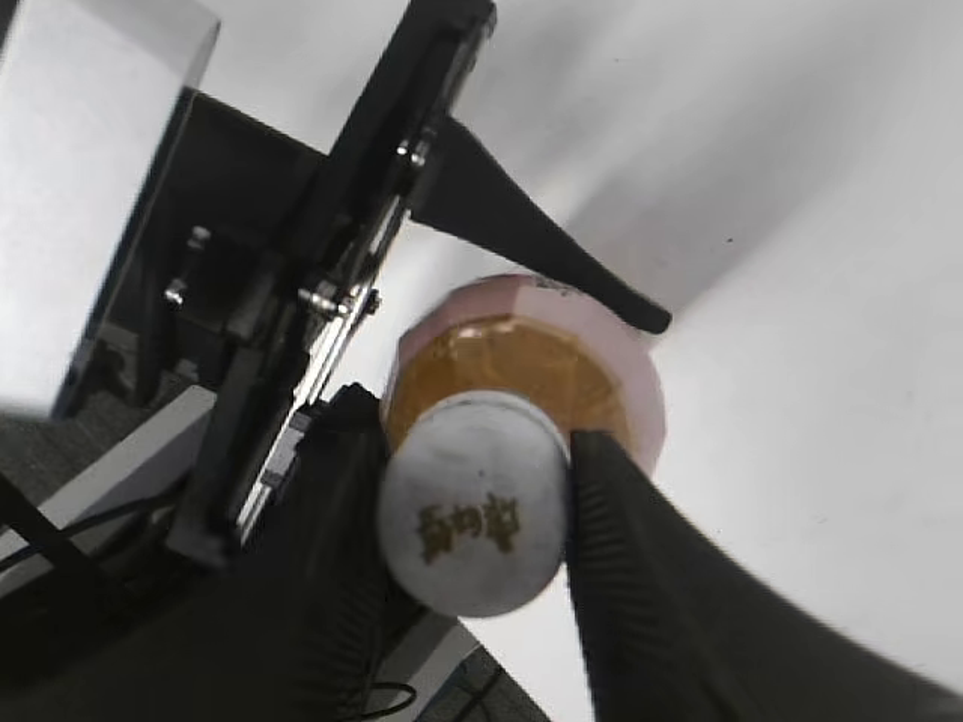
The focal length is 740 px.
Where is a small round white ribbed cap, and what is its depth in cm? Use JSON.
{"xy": [473, 504], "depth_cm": 10.3}
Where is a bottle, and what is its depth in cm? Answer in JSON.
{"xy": [519, 361], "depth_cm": 13.6}
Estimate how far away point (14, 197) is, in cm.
9.2
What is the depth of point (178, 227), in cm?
14.8
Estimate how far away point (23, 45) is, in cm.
8.7
